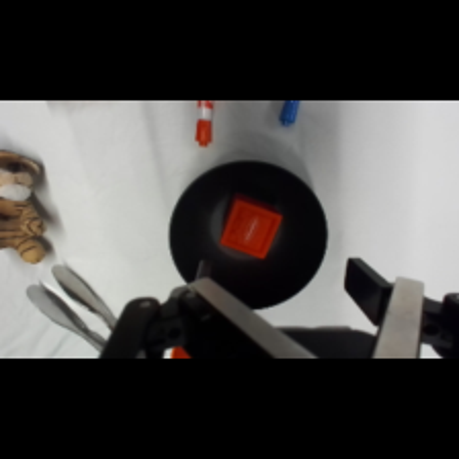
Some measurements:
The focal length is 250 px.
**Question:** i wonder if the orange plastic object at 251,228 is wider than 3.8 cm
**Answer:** Yes.

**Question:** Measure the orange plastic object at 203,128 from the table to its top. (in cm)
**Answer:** About 1.6 cm.

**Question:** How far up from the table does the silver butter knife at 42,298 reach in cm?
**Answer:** About 2.8 cm.

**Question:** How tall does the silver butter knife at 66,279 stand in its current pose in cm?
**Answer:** About 2.8 cm.

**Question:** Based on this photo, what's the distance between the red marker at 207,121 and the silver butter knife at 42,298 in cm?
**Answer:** About 33.3 cm.

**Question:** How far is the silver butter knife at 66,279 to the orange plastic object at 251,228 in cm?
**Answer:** About 26.4 cm.

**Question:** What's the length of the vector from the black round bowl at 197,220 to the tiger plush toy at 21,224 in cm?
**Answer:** About 21.0 cm.

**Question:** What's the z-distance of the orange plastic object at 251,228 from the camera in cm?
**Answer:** About 29.1 cm.

